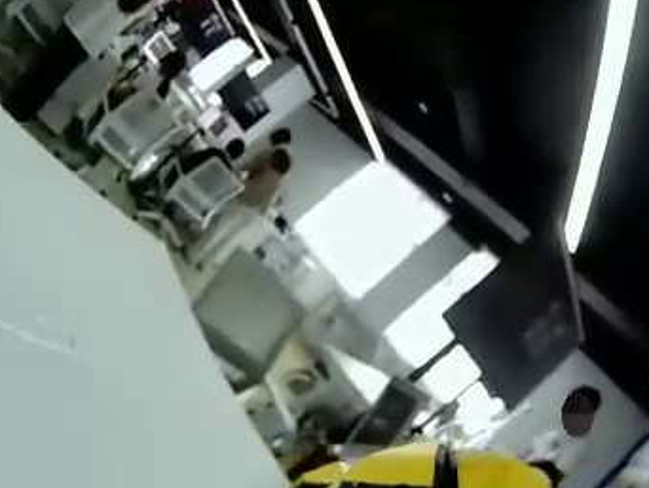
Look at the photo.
The distance between the lens and the point at (520, 107) is 2.5m.
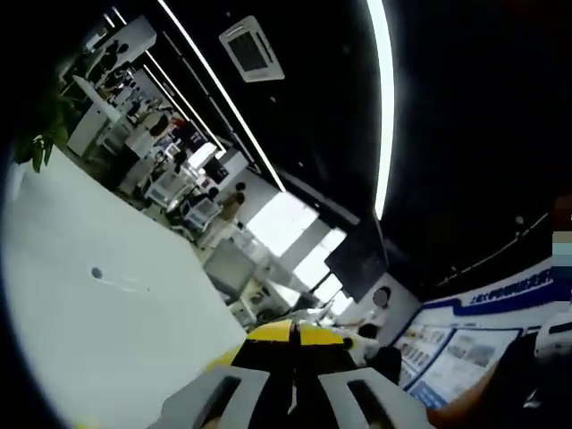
The distance between the lens and the point at (257, 146) is 4.2m.
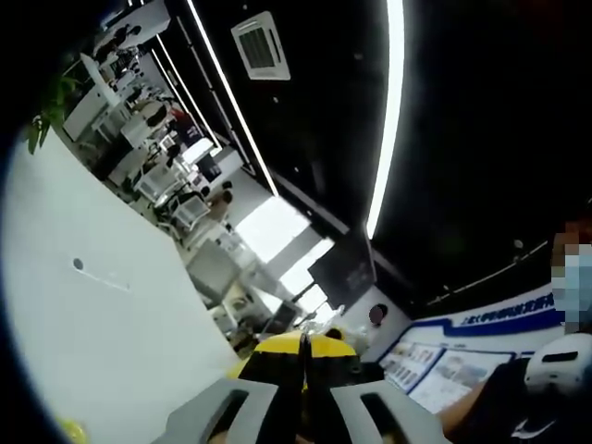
The distance between the lens and the point at (313, 295) is 4.1m.
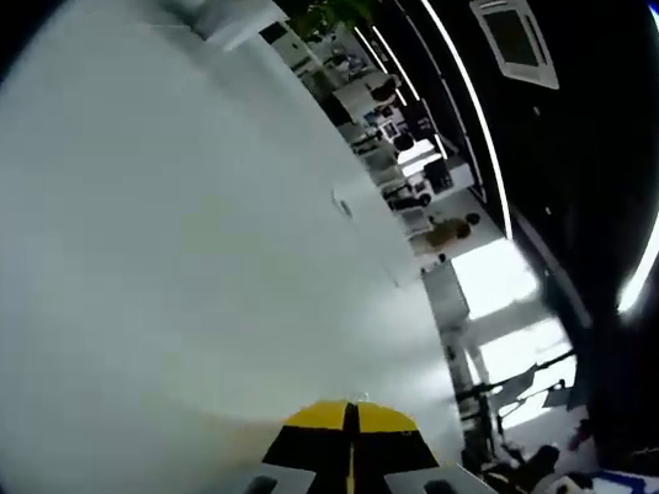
The distance between the lens and the point at (345, 330) is 0.3m.
